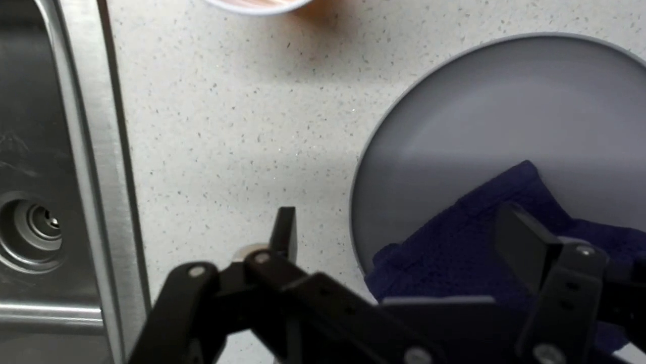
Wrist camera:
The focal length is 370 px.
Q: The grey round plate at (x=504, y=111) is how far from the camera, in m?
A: approx. 0.279 m
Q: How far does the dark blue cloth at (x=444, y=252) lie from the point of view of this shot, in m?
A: approx. 0.285 m
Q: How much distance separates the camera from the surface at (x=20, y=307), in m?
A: approx. 0.480 m
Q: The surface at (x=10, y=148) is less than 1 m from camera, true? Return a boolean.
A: true
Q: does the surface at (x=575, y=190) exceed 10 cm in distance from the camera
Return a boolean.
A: true
